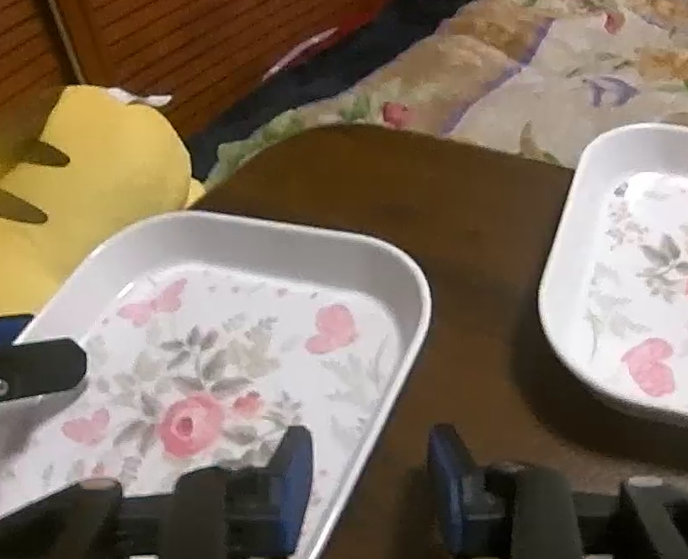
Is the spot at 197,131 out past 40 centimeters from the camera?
Yes
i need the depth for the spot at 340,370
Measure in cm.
About 19.5 centimeters
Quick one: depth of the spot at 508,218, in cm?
About 23.9 centimeters
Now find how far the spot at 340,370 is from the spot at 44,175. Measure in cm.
About 44.0 centimeters
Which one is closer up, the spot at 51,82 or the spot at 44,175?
The spot at 44,175
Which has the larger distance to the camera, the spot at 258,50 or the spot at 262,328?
The spot at 258,50
